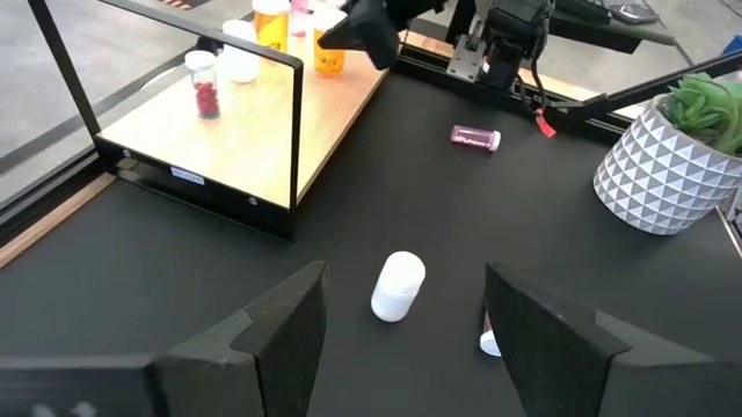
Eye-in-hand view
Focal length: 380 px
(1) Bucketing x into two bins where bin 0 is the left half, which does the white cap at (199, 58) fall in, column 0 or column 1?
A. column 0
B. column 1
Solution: A. column 0
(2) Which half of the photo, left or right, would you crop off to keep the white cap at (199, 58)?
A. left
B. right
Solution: B. right
